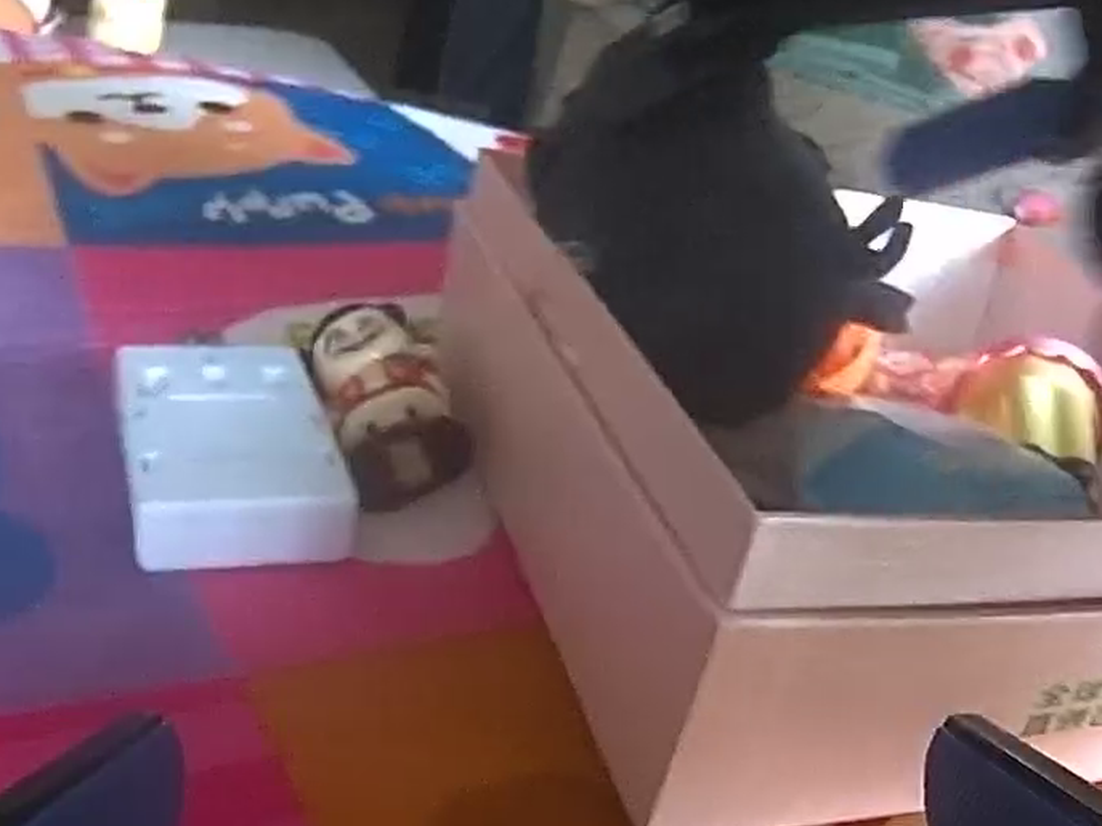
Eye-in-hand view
- A person stands in front of the camera, facing it. Which of their hands, left or right, is farther from the box at [762, 666]? Return JSON.
- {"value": "right"}
- Measured horizontally, which side edge of the photo is a shorter distance from the box at [762, 666]: right or left? Return JSON.
- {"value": "right"}
